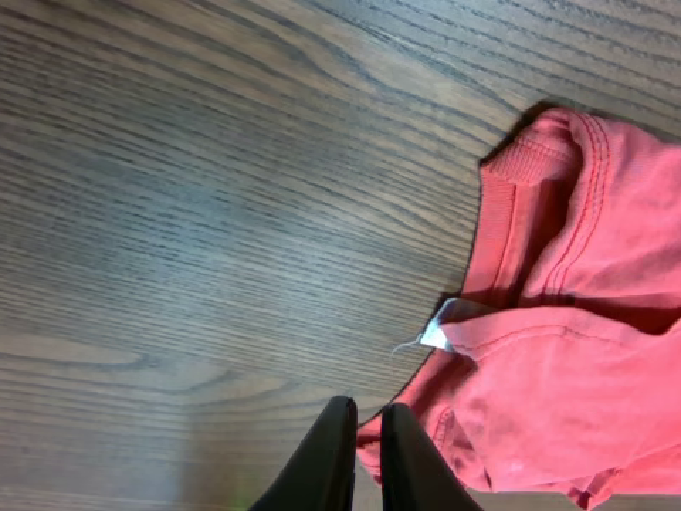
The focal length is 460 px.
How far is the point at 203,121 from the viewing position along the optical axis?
157mm

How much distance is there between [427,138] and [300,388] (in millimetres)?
141

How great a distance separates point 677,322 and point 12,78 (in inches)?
11.16

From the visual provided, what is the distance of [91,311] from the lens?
7.81 inches

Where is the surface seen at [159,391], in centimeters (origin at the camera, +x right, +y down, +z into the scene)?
(-8.7, 6.6, 22.9)

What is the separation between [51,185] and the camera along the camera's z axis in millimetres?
166

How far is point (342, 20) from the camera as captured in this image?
14.2cm

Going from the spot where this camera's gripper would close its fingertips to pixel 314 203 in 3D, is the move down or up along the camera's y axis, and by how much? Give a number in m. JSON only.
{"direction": "up", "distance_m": 0.054}

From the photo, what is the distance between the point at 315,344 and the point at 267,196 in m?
0.080

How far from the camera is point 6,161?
160 millimetres

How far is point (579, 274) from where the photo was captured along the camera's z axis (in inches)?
7.66

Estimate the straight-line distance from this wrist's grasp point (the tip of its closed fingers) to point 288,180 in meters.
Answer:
0.101

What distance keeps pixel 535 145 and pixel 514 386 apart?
0.129m

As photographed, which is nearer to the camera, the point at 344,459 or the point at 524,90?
the point at 344,459

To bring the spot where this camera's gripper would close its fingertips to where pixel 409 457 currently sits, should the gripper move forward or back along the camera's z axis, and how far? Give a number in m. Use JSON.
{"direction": "back", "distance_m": 0.029}

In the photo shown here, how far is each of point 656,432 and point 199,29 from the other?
323 mm

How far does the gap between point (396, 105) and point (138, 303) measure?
0.132 m

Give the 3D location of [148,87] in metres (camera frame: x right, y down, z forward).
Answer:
(-0.060, -0.053, 0.149)

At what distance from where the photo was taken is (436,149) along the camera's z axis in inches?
6.65

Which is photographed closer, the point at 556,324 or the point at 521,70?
the point at 521,70

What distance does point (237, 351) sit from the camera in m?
0.219

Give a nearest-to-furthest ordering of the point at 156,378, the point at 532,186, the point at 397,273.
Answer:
the point at 532,186 < the point at 397,273 < the point at 156,378

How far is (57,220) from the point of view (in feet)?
0.569

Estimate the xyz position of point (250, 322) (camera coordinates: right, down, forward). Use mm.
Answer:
(-40, 30, 209)

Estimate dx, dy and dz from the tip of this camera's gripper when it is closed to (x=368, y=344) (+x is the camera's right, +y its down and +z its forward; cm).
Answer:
(0.8, 0.9, 12.8)

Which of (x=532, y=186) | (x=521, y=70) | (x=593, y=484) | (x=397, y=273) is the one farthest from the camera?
(x=593, y=484)
